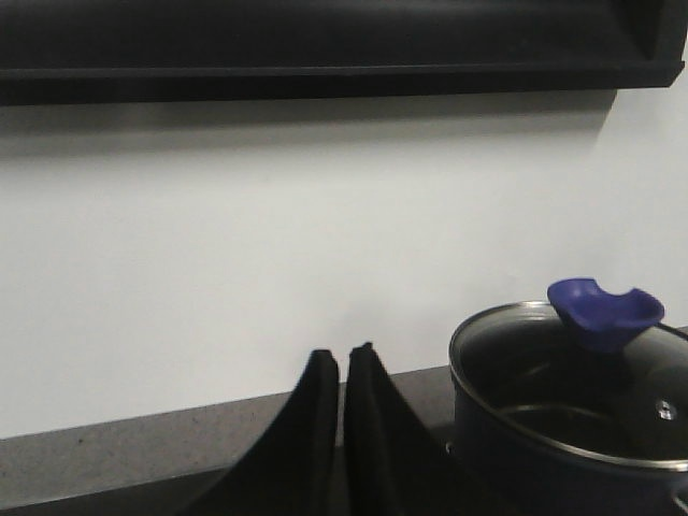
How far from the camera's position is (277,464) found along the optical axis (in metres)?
0.07

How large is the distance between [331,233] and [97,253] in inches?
8.22

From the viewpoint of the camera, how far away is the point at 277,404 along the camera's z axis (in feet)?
1.75

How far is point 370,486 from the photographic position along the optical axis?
7.2 cm

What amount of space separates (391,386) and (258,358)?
461 mm

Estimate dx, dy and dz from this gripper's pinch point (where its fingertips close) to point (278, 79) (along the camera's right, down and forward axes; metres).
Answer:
(-0.049, -0.152, 0.283)

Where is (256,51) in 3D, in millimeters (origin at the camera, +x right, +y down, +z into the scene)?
(-66, -140, 400)

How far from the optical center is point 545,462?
26.2cm

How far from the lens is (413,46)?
1.433 feet

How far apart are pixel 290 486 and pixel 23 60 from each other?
0.39 metres

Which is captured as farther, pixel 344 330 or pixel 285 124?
pixel 344 330

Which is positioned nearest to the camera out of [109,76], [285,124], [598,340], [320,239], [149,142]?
[598,340]

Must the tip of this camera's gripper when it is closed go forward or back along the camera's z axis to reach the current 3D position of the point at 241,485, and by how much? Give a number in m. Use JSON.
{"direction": "back", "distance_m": 0.050}

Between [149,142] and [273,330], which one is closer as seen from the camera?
[149,142]

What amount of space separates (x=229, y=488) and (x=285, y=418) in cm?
1.9

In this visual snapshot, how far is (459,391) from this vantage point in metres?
0.31

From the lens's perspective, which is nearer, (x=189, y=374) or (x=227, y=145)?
(x=227, y=145)

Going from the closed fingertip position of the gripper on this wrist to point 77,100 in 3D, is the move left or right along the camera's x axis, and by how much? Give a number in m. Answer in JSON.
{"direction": "left", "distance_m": 0.185}

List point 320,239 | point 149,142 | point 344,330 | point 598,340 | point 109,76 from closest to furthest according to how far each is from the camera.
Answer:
1. point 598,340
2. point 109,76
3. point 149,142
4. point 320,239
5. point 344,330

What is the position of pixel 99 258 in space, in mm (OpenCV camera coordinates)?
(-212, 19, 461)

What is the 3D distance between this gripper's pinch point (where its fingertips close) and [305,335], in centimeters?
43.5

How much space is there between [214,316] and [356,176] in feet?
0.63

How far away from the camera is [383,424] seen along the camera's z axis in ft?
0.27

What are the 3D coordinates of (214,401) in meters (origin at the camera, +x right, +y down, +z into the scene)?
(-0.132, 0.167, 0.539)

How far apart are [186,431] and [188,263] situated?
0.517 feet

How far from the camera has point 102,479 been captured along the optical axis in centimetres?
44.2

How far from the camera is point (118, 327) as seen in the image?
0.48 meters
